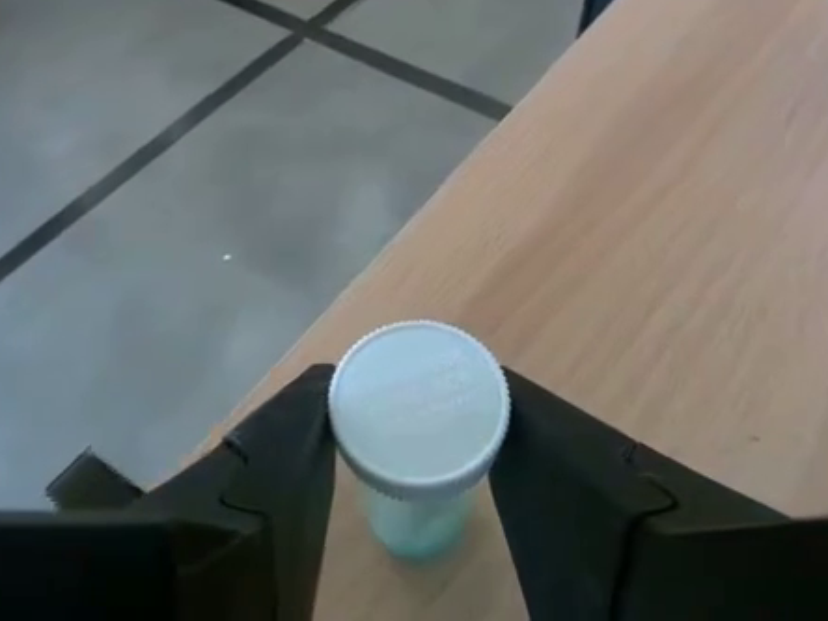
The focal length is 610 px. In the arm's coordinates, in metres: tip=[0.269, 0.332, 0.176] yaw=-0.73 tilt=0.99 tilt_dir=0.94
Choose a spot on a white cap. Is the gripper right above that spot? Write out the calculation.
White cap: pixel (420, 388)
Spot straight below the gripper: (419, 395)
Gap right in the image ≈ 0.001 m
Gap up in the image ≈ -0.009 m
Image right, in the arm's axes = (cos(yaw), sin(yaw)) = (cos(-0.73), sin(-0.73)) = (0.745, -0.667)
Image up, in the arm's axes = (-sin(yaw), cos(yaw)) = (0.667, 0.745)
Move = gap right × image right + gap up × image up = 0.001 × (0.745, -0.667) + (-0.009) × (0.667, 0.745) = (-0.005, -0.007) m
Target = tip + move = (0.269, 0.332) + (-0.005, -0.007) = (0.264, 0.325) m
Distance to move = √((-0.005)² + (-0.007)²) = 0.009 m
Lined up (within 0.02 m)? 0.009 < 0.02, so yes
